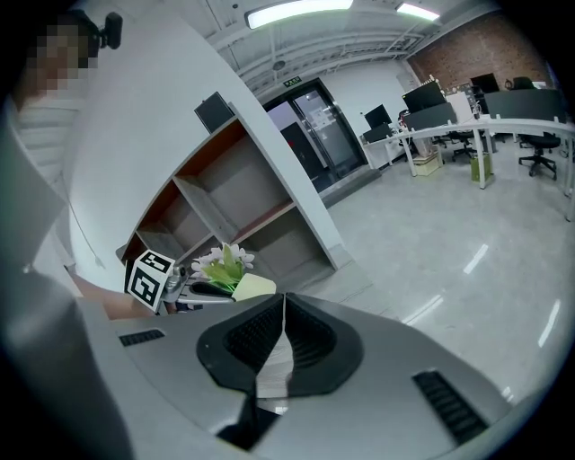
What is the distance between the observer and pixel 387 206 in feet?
5.131

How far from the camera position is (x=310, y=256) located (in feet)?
1.804

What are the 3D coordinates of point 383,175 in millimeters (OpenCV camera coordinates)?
(1821, -1005, 2236)

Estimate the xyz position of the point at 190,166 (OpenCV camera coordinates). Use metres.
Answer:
(-0.293, -0.178, 0.326)

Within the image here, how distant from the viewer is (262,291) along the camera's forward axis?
0.834 feet

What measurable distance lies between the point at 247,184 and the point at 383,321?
486 mm

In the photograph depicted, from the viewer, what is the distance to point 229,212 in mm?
478

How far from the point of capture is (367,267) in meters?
1.133

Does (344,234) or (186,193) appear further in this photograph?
(344,234)

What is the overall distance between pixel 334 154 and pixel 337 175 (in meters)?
0.449

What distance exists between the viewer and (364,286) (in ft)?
1.080

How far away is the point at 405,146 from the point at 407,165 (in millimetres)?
853

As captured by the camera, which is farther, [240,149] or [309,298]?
[240,149]

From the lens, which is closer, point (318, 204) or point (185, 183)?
point (185, 183)

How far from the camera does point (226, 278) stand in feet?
0.863

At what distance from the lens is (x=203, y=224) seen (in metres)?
0.488

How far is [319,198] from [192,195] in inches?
17.00

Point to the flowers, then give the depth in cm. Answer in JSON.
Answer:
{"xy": [221, 260], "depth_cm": 27.1}
